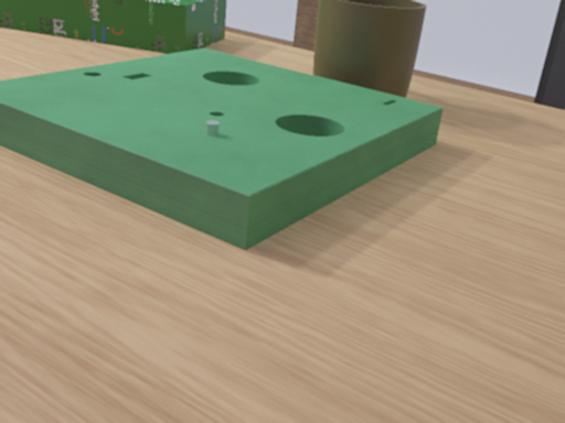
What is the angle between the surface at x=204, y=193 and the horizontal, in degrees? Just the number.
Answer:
90
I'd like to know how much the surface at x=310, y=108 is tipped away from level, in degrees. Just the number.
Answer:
0
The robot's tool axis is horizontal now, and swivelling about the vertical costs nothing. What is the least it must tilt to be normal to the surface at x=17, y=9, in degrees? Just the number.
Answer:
0
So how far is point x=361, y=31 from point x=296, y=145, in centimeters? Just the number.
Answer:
17.5
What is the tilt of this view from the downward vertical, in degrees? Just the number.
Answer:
65
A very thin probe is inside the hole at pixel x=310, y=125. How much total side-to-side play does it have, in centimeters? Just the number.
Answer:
4.0
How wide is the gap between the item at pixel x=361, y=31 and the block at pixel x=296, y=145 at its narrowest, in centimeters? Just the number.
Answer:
1.6
